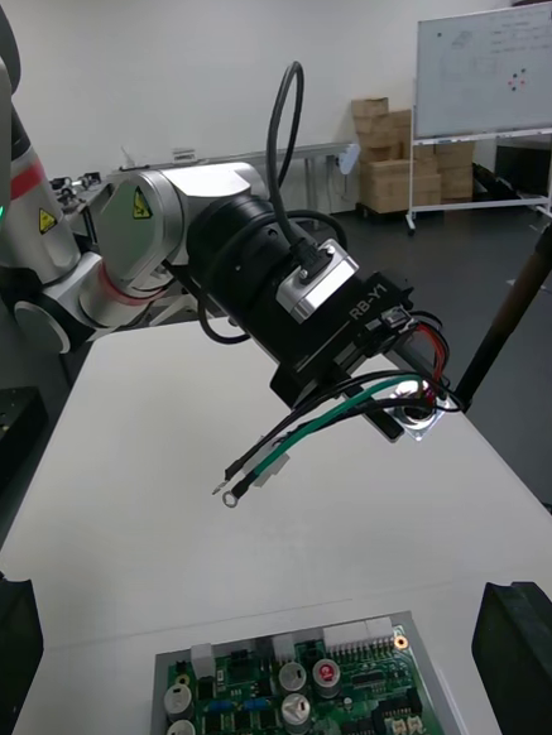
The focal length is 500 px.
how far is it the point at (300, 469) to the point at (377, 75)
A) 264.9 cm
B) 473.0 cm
B
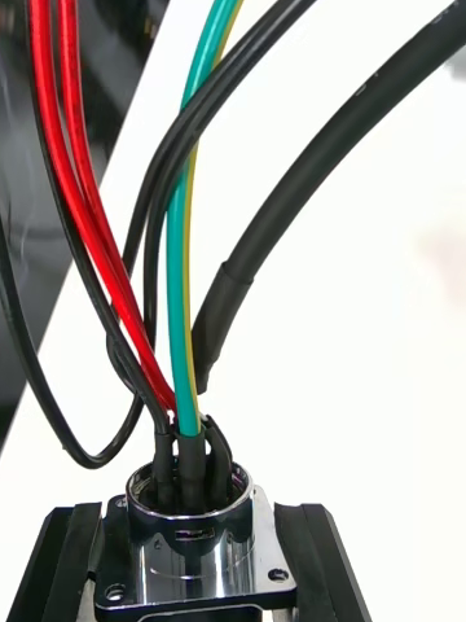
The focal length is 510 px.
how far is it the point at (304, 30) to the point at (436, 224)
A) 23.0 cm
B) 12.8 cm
A
